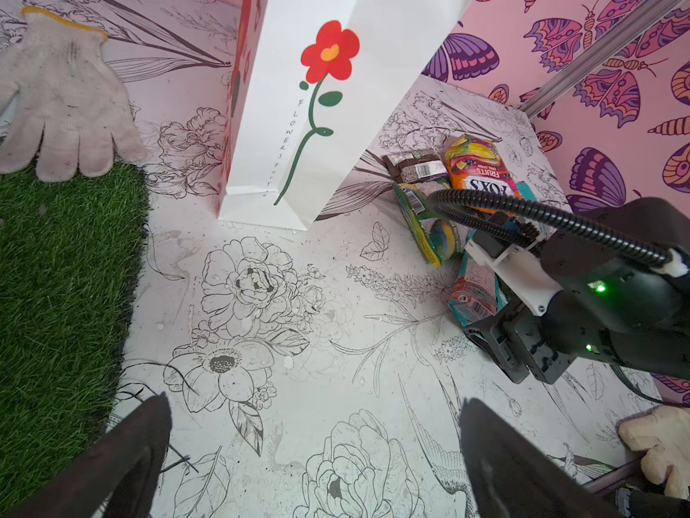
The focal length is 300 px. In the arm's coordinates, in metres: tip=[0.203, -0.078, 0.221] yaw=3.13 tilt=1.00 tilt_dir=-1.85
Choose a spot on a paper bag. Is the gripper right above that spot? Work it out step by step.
Paper bag: at (337, 46)
Where the gripper would land: (217, 413)
Error right in the picture ≈ 0.020 m
Error up in the picture ≈ 0.192 m
Picture right, in the arm's axes = (cos(yaw), sin(yaw)) = (cos(3.13), sin(3.13)) = (-1.000, 0.012)
Picture up, in the arm's axes = (-sin(yaw), cos(yaw)) = (-0.012, -1.000)
Move = error right × picture right + error up × picture up = 0.020 × (-1.000, 0.012) + 0.192 × (-0.012, -1.000) = (-0.022, -0.192) m
Goal = tip + move = (0.203, -0.078) + (-0.022, -0.192) = (0.181, -0.270) m
Length of the move = √((-0.022)² + (-0.192)²) = 0.193 m
Lined up (within 0.02 m)? 0.193 ≥ 0.02, so no
